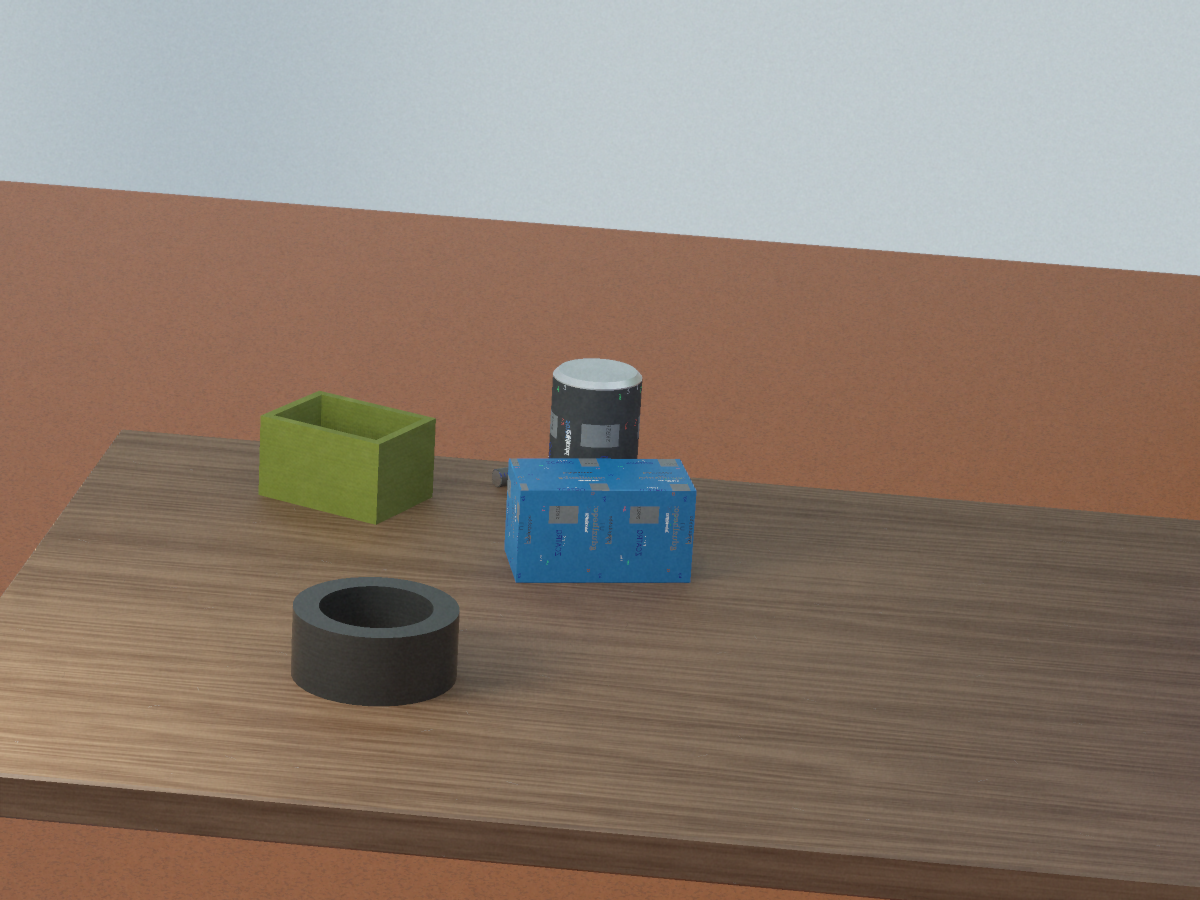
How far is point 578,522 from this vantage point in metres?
2.536

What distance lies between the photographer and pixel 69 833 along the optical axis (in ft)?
14.148

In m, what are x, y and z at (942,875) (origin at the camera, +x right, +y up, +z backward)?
(0.206, -0.256, -2.146)

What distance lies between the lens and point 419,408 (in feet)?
19.506

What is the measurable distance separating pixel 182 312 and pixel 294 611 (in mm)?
4104

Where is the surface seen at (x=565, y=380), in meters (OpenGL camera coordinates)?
(-0.025, 0.051, -2.609)

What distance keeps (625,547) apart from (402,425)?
241 mm

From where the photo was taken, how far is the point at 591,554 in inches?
100.21

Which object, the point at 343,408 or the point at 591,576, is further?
the point at 343,408

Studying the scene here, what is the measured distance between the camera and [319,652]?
231.8 centimetres

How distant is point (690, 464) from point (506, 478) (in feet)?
9.924

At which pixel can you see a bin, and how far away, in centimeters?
(347, 457), 264.1 centimeters

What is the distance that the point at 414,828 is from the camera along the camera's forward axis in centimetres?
217.0

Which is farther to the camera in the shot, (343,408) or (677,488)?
(343,408)

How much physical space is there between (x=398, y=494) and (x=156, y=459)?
0.705ft

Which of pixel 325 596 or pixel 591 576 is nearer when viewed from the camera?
pixel 325 596

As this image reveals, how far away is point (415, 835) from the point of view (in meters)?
2.172

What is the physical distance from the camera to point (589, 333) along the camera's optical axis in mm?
6408
